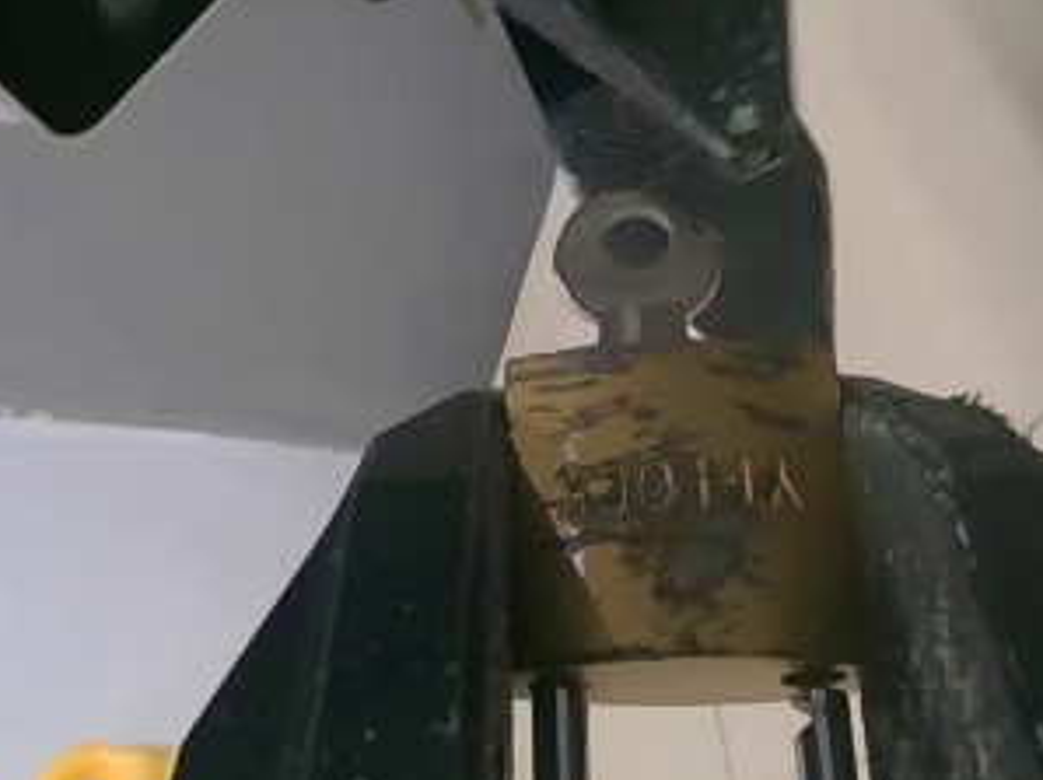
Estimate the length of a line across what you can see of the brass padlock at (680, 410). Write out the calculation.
True size ≈ 3.5 cm
Endpoints: (674, 213), (690, 702)
Size in pixels = √((690 - 674)² + (702 - 213)²) = 489 px
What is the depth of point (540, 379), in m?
0.10
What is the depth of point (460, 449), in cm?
8.7
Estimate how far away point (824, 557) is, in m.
0.09
